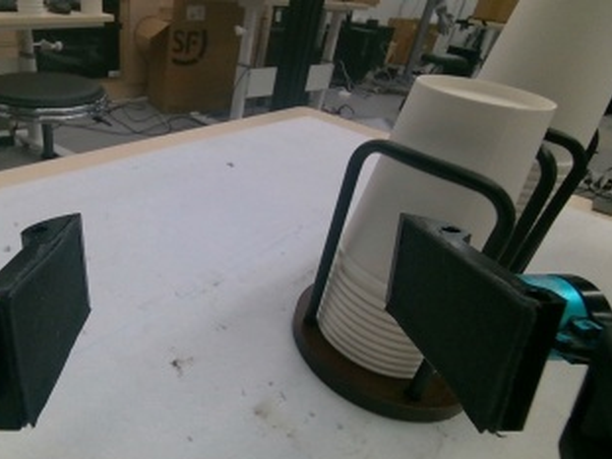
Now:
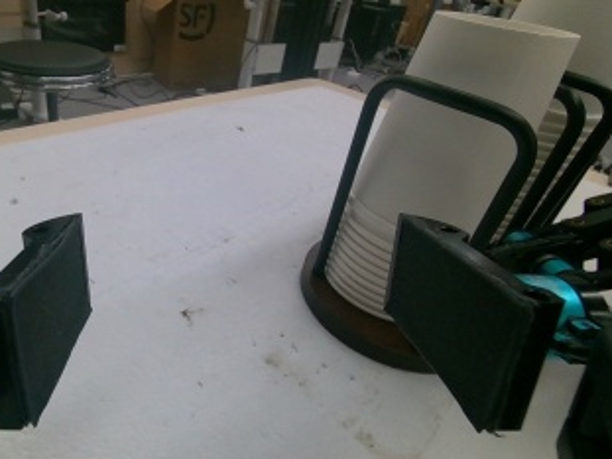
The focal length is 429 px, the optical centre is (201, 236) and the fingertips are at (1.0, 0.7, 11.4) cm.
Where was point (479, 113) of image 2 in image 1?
[458, 180]
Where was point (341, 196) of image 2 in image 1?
[330, 244]
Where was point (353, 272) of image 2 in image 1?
[346, 326]
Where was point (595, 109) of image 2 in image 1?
[565, 157]
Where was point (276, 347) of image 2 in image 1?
[265, 396]
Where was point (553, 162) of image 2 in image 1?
[530, 214]
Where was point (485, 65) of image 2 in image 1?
[465, 135]
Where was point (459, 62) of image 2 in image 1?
[440, 130]
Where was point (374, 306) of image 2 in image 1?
[368, 360]
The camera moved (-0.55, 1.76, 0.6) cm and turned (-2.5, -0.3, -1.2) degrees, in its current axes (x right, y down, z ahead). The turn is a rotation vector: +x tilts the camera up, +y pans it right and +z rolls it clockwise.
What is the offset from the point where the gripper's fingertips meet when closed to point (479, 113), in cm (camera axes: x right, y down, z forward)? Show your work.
In image 1: (458, 180)
Lens distortion: small
Without the rotation = (458, 180) rotated by (2.5, 0.3, 1.2) degrees = (464, 166)
Parallax in y = 166 - 113 = 53 px
Pixels from centre = 166 - 236 = -70 px
Depth = (focal length * move down - pixels from centre * move ahead) / parallax = (429 * 1.76 - (-70) * 0.6) / 53 = (755.04 - (-42)) / 53 = 797.04 / 53 = 15.0 cm
Right of the camera = (x - centre x) * depth / focal length = (479 - 201) * 15.0 / 429 = 9.7 cm
Down from the camera = (y - centre y) * depth / focal length = (113 - 236) * 15.0 / 429 = -4.3 cm
From the fingertips = (right, down, depth) - fingertips = (9.7, -4.3, 15.0) - (1.0, 0.7, 11.4) = (8.7, -5.0, 3.6) cm
Is that point where the fingertips would close? no
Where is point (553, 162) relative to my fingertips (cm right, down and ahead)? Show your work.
In image 1: (530, 214)
Lens distortion: small
Without the rotation = (530, 214) rotated by (2.5, 0.3, 1.2) degrees = (535, 202)
Parallax in y = 202 - 162 = 40 px
Pixels from centre = 202 - 236 = -34 px
Depth = (focal length * move down - pixels from centre * move ahead) / parallax = (429 * 1.76 - (-34) * 0.6) / 40 = (755.04 - (-20.4)) / 40 = 775.44 / 40 = 19.4 cm
Right of the camera: about 16.2 cm
Down from the camera: about -3.4 cm
From the fingertips = (right, down, depth) - fingertips = (16.2, -3.4, 19.4) - (1.0, 0.7, 11.4) = (15.2, -4.1, 8.0) cm
Is that point where the fingertips would close? no
